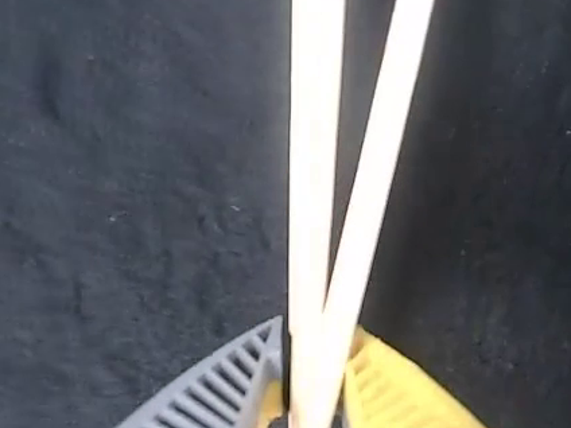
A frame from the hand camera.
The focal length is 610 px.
how far is point (x=550, y=277) from point (x=221, y=117) in real life
Answer:
85 millimeters
what's the real distance point (x=229, y=382) to point (x=104, y=341)
Answer:
62 millimeters
What's the distance from my viewpoint to point (x=158, y=109)?
Answer:
138 millimeters
Along the viewing direction, how far away is point (x=217, y=170)?
Answer:
141 millimeters
what depth is point (x=229, y=382) at
Answer:
107 millimeters
From the camera's point of view, is point (x=221, y=117) more than 300 millimeters away? (Y/N)
Answer:
N
How far off is point (x=550, y=277) from whoever took this picture?
Answer:
142 millimeters
